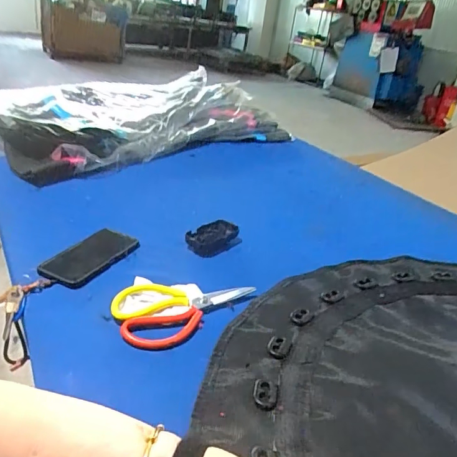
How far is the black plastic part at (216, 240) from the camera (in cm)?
78.1
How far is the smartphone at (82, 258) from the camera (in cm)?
69.4
